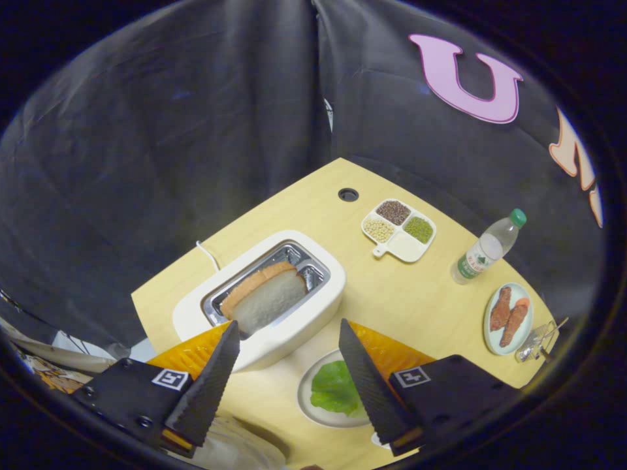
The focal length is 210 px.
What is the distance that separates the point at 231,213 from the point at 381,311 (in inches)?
25.15

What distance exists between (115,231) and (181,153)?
1.225 feet

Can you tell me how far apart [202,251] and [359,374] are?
0.480m

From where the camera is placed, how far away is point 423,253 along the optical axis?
0.420m

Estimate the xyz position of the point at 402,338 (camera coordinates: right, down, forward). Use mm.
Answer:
(165, 209, 319)

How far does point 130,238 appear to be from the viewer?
0.537 meters

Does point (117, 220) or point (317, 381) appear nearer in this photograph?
point (317, 381)

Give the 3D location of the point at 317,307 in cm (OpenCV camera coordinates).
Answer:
(0.5, 8.8, 21.6)

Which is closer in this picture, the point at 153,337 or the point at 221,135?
the point at 153,337

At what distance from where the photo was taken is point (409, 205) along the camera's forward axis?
537 mm

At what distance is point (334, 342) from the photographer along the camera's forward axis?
1.065 ft

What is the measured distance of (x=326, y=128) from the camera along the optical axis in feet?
2.193

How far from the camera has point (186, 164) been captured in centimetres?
52.7

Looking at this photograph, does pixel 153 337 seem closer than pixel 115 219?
Yes

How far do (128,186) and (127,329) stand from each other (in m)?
1.046

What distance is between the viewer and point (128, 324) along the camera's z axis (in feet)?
2.487

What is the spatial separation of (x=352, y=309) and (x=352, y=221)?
0.236 m

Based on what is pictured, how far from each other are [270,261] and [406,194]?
0.484m

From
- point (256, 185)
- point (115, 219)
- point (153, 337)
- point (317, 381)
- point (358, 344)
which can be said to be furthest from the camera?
point (256, 185)

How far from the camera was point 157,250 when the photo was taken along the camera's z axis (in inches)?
25.33

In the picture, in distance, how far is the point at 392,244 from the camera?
437mm

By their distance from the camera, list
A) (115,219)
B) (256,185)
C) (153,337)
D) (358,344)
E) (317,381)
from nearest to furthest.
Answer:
1. (358,344)
2. (317,381)
3. (153,337)
4. (115,219)
5. (256,185)

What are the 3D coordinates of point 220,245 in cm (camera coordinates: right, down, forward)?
(-22.1, 2.6, 47.6)
